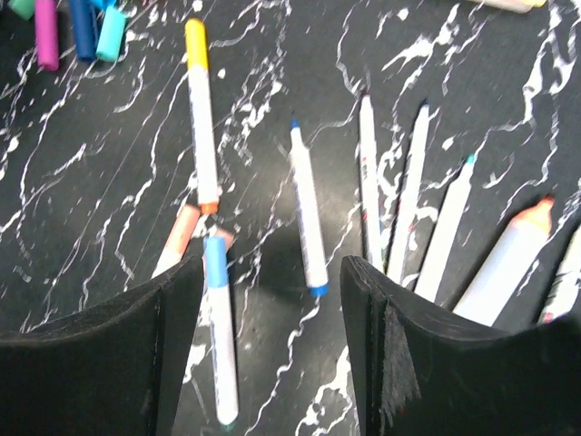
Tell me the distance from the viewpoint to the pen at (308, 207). 22.3 cm
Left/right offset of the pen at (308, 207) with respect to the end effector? 2.0 cm right
